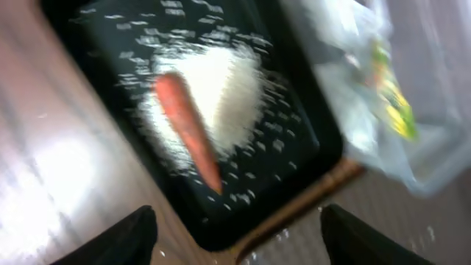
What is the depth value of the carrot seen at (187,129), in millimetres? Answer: around 228 millimetres
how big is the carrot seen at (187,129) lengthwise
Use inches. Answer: around 5.3 inches
